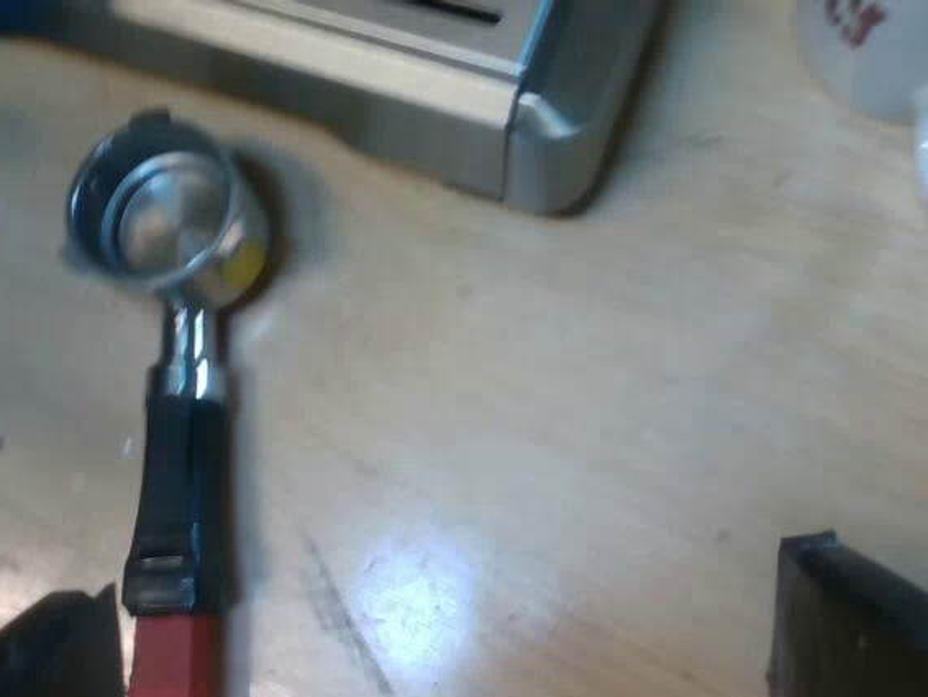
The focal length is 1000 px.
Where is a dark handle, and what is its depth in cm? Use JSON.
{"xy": [182, 478], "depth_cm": 32.0}
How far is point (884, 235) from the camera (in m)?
0.320
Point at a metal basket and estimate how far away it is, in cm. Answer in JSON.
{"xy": [171, 223], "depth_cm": 34.3}
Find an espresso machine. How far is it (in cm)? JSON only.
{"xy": [436, 74], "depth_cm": 29.5}
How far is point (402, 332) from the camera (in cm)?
34.1
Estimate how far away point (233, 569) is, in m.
0.335
